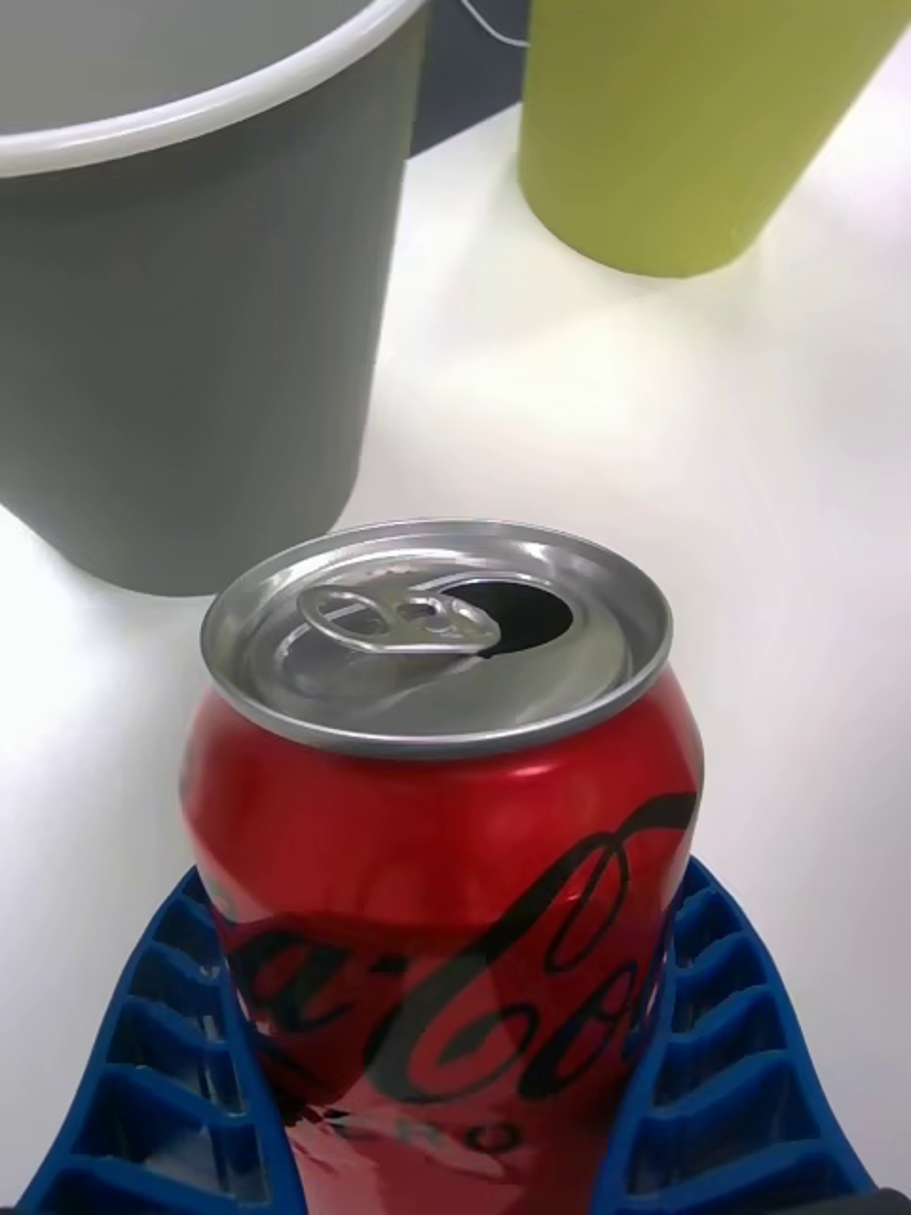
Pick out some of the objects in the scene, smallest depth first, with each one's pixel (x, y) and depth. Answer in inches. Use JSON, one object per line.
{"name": "gray plastic bucket", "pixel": [198, 198], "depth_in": 5.5}
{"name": "yellow-green bucket", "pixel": [661, 137], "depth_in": 13.9}

